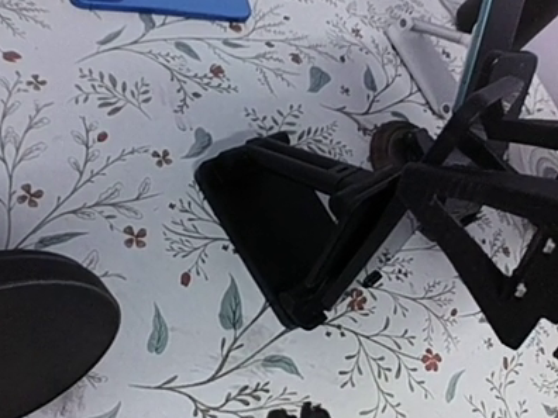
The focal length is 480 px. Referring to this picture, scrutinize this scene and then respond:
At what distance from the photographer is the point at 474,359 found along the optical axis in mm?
336

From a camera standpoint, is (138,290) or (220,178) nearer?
(138,290)

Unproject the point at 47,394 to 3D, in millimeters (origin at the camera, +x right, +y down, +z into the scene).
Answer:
(-103, 83, 186)

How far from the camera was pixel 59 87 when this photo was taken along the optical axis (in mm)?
268

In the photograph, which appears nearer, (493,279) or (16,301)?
(16,301)

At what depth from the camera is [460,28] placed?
1.814 feet

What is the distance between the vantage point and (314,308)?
264mm

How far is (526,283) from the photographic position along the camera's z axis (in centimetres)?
15.2

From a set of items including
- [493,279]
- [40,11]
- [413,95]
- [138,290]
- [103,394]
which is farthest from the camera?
[413,95]

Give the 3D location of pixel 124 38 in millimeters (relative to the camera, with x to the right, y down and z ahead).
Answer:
(-107, -116, 306)

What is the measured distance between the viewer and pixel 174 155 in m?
0.288

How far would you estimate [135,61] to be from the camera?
11.93 inches

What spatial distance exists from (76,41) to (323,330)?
244mm

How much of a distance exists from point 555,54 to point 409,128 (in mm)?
445

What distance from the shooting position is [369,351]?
29.6cm

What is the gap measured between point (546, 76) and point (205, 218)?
640 millimetres

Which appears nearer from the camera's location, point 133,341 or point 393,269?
point 133,341

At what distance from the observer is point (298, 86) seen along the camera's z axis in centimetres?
36.5

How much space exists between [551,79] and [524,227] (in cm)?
36.1

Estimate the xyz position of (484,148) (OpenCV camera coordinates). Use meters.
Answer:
(0.105, -0.030, 0.230)

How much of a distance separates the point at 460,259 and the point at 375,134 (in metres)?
0.222

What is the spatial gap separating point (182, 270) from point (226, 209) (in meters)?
0.047

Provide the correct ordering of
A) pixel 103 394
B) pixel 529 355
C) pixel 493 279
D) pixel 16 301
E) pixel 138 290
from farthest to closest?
pixel 529 355, pixel 138 290, pixel 103 394, pixel 493 279, pixel 16 301
